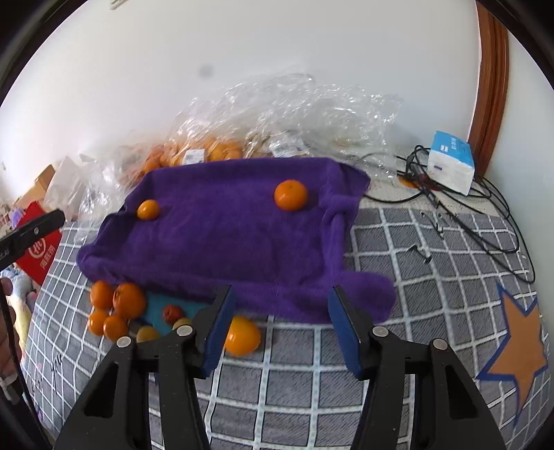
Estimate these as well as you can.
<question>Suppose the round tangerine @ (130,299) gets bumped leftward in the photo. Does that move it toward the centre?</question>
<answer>no</answer>
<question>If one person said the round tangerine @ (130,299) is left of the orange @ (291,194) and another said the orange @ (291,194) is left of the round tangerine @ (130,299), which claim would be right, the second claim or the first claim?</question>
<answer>the first claim</answer>
